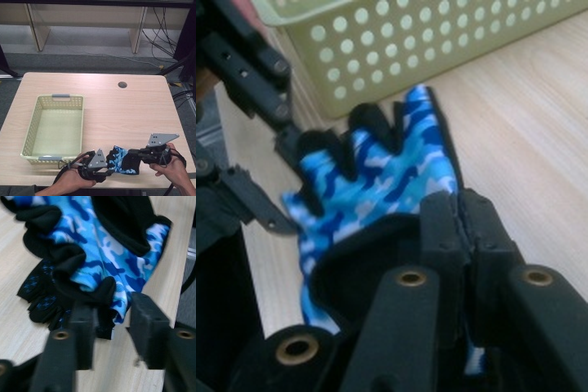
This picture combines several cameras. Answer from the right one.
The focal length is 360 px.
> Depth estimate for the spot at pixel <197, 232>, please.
About 0.341 m from the camera.
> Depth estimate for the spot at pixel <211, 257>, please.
About 0.338 m from the camera.
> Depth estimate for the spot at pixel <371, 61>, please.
About 0.254 m from the camera.
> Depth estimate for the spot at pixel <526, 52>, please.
About 0.287 m from the camera.
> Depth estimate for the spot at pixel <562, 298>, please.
About 0.061 m from the camera.
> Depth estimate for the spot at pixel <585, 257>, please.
About 0.177 m from the camera.
